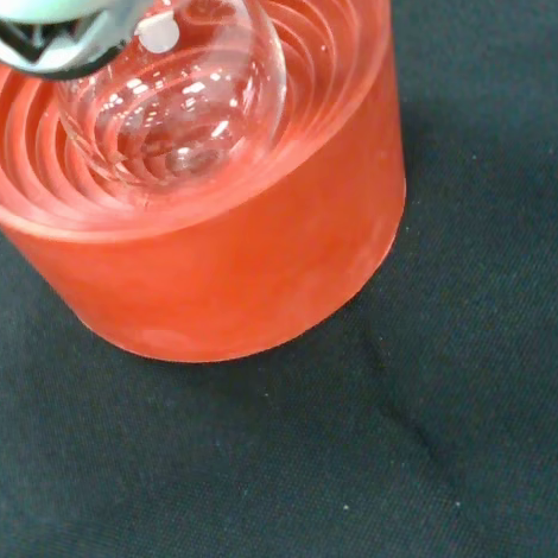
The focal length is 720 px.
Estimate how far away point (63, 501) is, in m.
0.160
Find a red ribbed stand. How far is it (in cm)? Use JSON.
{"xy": [203, 238], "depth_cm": 12.7}
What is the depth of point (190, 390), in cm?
16.5
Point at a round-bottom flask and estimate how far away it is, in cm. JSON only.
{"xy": [181, 95], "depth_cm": 14.7}
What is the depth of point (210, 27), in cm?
14.6
